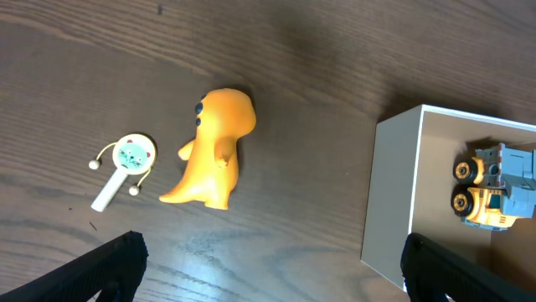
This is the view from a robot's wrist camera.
From where the picture was taken, the small white rattle toy at <135, 149> is about 33.6 cm away.
Lining my fingers up with the small white rattle toy at <135, 149> takes a sideways move of 16.8 cm left.
